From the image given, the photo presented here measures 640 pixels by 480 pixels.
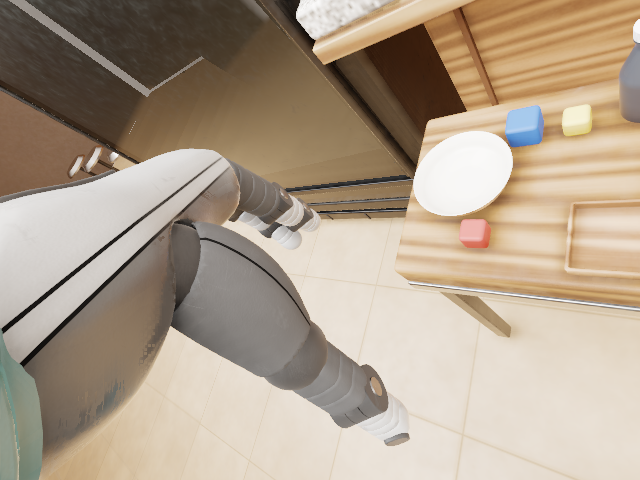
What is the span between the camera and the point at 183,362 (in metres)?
2.467

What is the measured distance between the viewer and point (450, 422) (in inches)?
50.37

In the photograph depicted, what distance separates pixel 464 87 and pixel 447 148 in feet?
1.588

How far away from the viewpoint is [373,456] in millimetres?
1403

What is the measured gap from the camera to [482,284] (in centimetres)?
65.4

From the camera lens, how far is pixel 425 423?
133.1 cm

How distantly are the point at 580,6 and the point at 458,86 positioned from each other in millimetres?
348

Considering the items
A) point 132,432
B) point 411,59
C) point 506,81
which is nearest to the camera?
point 506,81

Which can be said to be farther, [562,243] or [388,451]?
[388,451]

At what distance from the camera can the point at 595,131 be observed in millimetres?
603

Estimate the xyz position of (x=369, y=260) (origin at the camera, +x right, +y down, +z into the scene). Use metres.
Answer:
(0.257, 0.107, 1.798)

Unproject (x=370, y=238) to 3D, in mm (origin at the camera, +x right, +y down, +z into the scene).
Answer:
(270, -8, 1851)

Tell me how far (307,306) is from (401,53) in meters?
1.332

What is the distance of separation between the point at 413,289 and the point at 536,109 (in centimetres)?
105.9

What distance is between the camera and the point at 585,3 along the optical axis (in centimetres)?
77.6

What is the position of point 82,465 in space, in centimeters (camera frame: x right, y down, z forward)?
(-190.5, 180.9, 277.4)

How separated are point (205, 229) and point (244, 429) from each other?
2.102 meters

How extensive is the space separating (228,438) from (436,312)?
1359 mm

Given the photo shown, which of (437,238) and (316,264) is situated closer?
(437,238)

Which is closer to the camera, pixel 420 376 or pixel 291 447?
pixel 420 376

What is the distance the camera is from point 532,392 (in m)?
1.163

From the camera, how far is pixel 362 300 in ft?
5.672

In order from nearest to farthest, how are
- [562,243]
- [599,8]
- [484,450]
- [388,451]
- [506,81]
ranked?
[562,243] → [599,8] → [506,81] → [484,450] → [388,451]
